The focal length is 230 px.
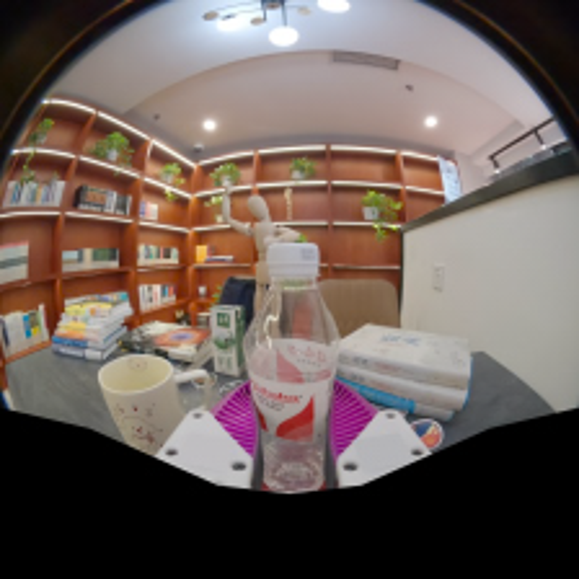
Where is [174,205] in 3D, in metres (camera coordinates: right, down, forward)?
(-1.362, -0.979, 2.284)

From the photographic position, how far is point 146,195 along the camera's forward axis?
1.823 meters

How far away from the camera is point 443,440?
0.180 m

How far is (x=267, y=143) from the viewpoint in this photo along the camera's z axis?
214.9 centimetres

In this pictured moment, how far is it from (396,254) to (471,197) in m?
1.855

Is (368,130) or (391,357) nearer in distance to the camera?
(391,357)

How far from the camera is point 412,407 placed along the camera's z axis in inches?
10.05

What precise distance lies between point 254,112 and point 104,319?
2158 millimetres

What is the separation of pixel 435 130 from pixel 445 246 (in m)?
1.953

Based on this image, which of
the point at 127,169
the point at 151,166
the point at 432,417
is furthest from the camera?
the point at 151,166

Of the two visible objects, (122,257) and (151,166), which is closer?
(122,257)

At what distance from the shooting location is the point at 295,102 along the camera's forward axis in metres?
1.505

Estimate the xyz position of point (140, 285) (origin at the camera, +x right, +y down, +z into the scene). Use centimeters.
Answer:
(-142.9, -2.9, 182.3)

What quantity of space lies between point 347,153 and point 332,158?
0.189 meters

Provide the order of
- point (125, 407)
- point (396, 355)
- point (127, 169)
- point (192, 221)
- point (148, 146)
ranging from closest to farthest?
1. point (125, 407)
2. point (396, 355)
3. point (127, 169)
4. point (148, 146)
5. point (192, 221)

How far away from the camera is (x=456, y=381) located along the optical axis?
0.729ft

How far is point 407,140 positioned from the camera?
185.6 cm

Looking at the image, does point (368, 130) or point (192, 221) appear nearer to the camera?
point (368, 130)

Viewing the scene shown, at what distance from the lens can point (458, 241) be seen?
0.566 meters

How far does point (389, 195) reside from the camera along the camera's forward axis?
7.045 feet

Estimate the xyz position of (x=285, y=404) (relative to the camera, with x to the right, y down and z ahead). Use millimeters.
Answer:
(-2, 58, 103)

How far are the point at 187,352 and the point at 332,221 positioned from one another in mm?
1989

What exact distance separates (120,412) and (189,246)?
2.549 m
